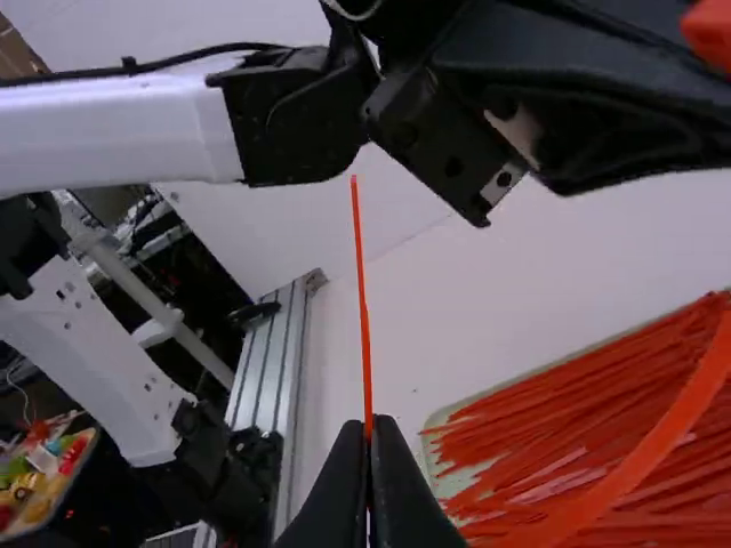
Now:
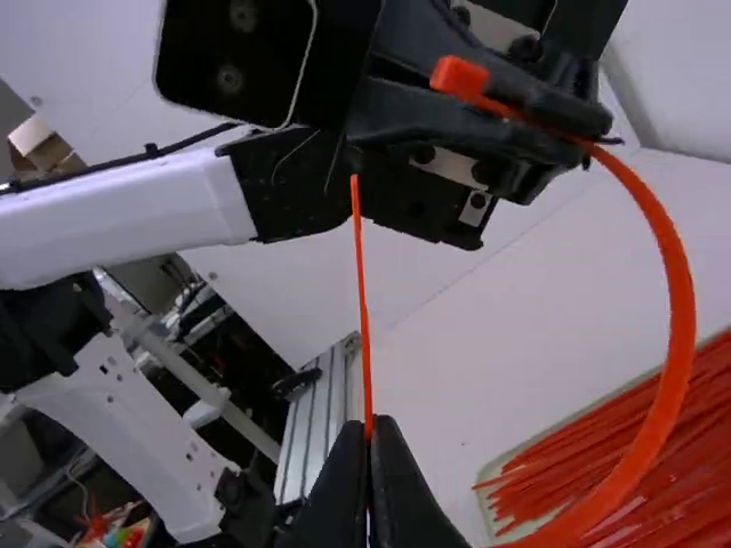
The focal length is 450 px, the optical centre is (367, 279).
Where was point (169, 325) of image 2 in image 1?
[121, 237]
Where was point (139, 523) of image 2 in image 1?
[84, 432]
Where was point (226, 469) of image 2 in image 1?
[184, 400]
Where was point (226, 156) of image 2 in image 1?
[219, 88]
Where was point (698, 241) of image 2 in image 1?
[661, 225]
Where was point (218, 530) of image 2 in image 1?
[173, 457]
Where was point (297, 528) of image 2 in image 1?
on the gripper
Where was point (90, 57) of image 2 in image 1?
out of view
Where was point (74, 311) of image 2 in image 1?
[29, 230]
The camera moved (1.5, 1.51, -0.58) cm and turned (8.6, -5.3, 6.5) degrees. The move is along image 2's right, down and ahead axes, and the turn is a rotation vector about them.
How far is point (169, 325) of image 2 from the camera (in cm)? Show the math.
Match in image 1: (121, 237)
Lens distortion: small
Corrected for the turn = (121, 237) rotated by (-8.6, 5.3, -6.5) degrees = (173, 330)
Disparity in y = 330 - 325 = 5 px, too small to triangulate
Depth ≈ 186.1 cm
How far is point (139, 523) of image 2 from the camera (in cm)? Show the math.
Match in image 1: (84, 432)
Lens distortion: small
Corrected for the turn = (84, 432) rotated by (-8.6, 5.3, -6.5) degrees = (145, 532)
Disparity in y = 532 - 523 = 9 px, too small to triangulate
Depth ≈ 125.0 cm
